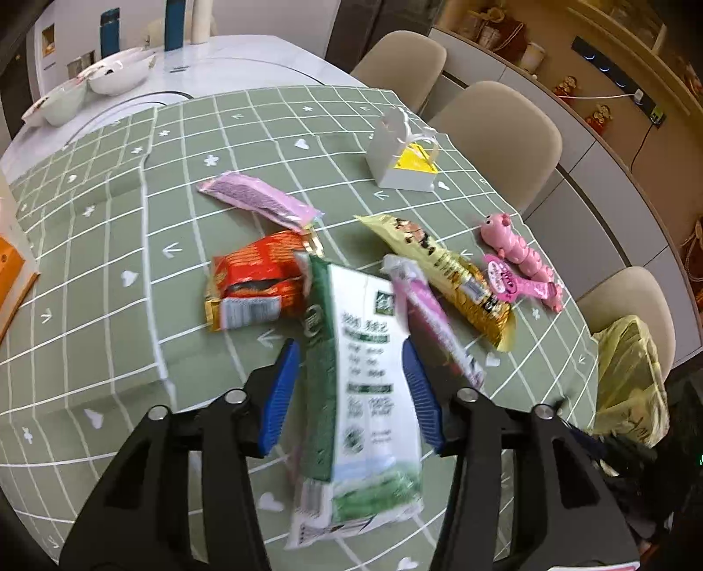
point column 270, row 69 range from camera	0.398 m
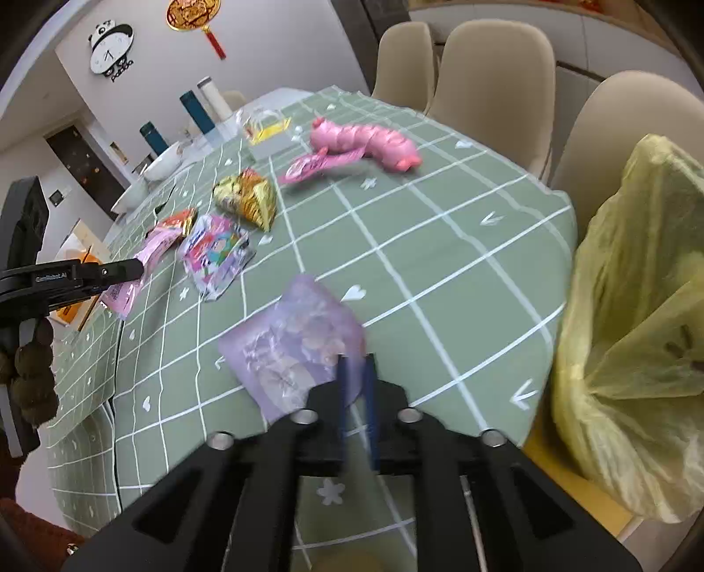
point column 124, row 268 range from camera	0.165 m
